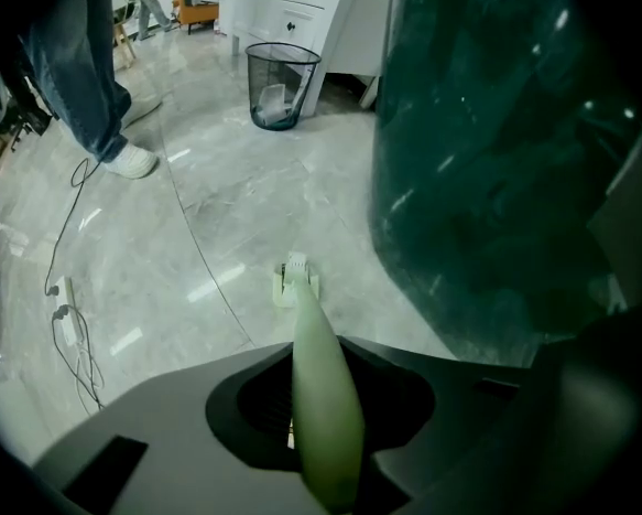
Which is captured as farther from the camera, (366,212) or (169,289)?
(366,212)

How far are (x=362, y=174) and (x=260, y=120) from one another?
0.439 metres

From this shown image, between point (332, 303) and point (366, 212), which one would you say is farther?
point (366, 212)

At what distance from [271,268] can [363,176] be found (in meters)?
0.472

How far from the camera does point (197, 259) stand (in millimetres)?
387

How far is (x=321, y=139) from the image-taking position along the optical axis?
1.879 ft

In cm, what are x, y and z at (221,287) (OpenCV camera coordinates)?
(-25.8, 7.8, 39.3)

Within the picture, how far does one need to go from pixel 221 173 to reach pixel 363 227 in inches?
19.46

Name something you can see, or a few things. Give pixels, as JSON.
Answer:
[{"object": "pale green handle", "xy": [322, 414]}, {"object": "black mesh bin", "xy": [278, 85]}]

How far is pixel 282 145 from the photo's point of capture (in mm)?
524

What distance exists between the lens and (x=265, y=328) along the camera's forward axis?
0.403 metres

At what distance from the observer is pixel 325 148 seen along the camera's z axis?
1.864 feet

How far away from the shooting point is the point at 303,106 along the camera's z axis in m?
0.533

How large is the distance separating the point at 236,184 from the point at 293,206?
0.193m

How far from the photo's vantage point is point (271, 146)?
0.512 metres

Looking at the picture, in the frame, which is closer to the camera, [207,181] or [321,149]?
[207,181]

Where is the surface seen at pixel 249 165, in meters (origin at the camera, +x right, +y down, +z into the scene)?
(-0.233, -0.298, 0.476)

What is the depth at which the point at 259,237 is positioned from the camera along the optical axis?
443 millimetres
